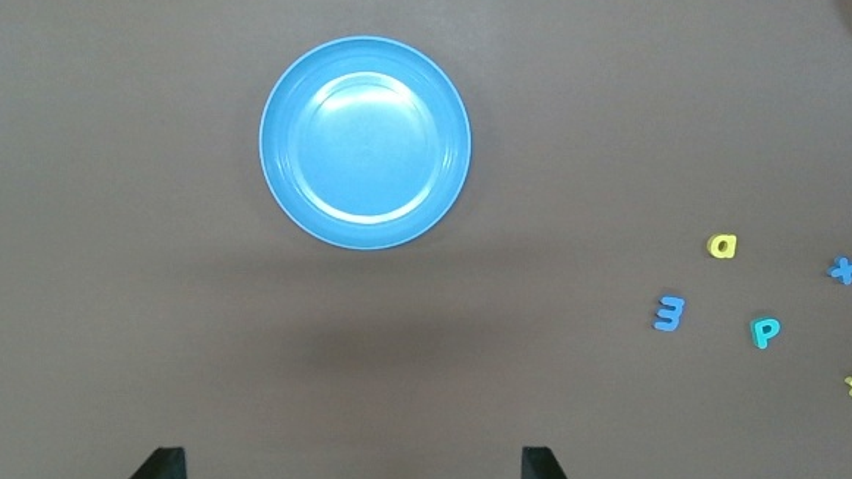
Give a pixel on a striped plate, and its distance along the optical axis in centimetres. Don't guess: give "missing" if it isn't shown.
missing
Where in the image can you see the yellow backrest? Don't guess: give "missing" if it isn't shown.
missing
